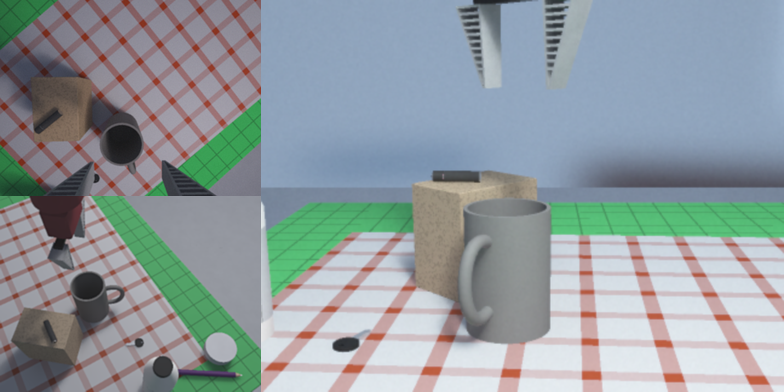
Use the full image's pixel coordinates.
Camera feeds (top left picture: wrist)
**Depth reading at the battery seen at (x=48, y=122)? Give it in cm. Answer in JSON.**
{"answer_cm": 21.7}

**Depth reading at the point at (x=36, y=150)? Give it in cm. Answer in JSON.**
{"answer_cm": 33.0}

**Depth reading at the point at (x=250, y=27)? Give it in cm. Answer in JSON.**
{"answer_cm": 33.0}

